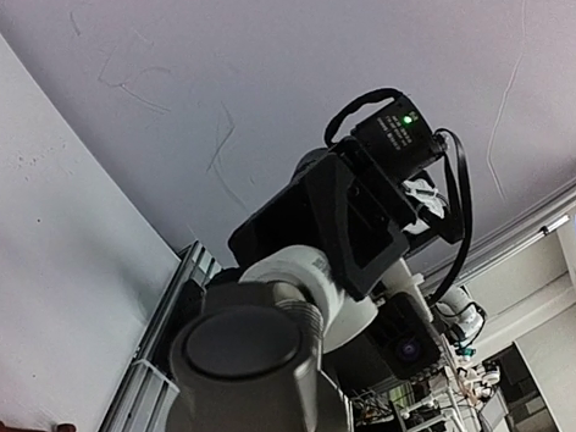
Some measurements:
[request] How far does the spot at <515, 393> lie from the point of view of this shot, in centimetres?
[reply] 466.8 centimetres from the camera.
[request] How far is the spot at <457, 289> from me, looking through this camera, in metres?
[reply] Approximately 1.960 metres.
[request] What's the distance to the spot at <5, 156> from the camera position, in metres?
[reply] 0.465 metres, roughly.
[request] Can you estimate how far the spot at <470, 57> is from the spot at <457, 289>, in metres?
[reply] Looks like 1.605 metres.
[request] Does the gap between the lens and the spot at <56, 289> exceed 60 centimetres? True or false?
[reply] false
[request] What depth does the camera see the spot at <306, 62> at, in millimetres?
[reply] 614 millimetres, roughly.
